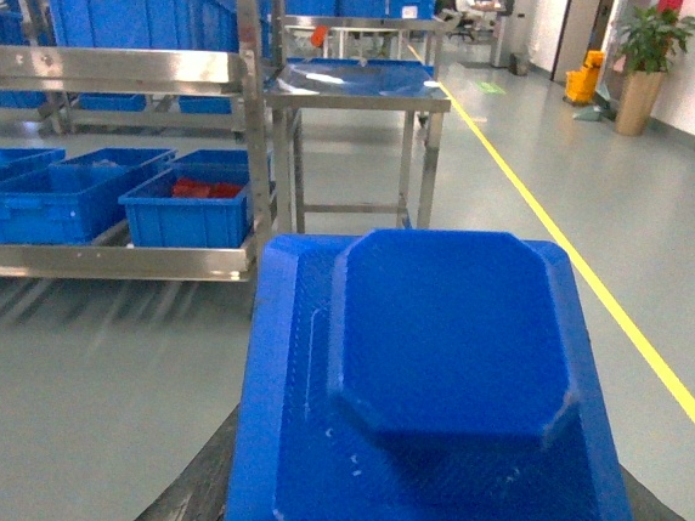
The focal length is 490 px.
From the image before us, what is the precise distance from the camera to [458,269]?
66 mm

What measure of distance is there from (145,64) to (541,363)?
4.412 feet

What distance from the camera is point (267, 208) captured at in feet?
5.064

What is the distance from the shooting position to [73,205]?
4.859 feet

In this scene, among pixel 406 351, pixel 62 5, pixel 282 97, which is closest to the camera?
pixel 406 351

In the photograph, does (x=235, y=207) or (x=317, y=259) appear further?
(x=235, y=207)

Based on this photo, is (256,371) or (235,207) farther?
(235,207)

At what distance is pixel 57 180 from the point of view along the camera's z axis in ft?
6.056

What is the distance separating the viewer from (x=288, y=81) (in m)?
1.629

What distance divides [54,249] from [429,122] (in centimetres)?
118.2

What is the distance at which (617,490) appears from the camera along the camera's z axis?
6.1cm

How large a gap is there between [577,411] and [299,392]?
1.38 inches

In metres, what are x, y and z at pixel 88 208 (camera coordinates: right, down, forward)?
(-0.794, -0.159, 1.521)

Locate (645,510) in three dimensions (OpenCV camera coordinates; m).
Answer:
(0.040, 0.034, 0.064)

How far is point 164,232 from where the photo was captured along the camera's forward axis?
4.858ft

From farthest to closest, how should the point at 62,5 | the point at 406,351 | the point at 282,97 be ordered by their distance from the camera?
the point at 282,97 → the point at 62,5 → the point at 406,351

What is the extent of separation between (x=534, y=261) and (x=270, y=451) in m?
0.043

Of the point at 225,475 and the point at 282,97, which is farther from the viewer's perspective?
the point at 282,97

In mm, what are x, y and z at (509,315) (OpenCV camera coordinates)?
(21, 7, 63)

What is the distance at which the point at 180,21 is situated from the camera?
118.0cm

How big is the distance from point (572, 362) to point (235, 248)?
1.487 meters

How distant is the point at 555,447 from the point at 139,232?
1.562 meters

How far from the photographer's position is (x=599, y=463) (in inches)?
2.47
